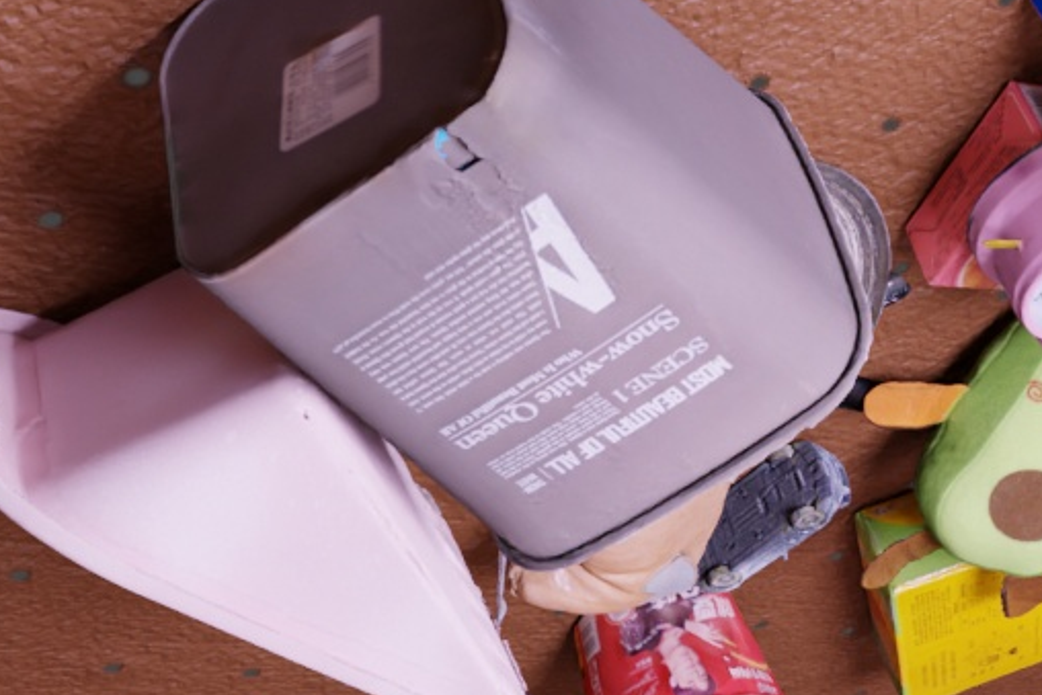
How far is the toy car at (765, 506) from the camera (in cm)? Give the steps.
Endpoints: (698, 584), (846, 470)
Physical span ≈ 11.5 cm
Span in pixels = √((846 − 698)² + (584 − 470)²) = 187 px
Focal length ≈ 1880 px
Depth = focal length × physical span / span in pixels = 1880 × 11.5 / 187 = 115.6 cm
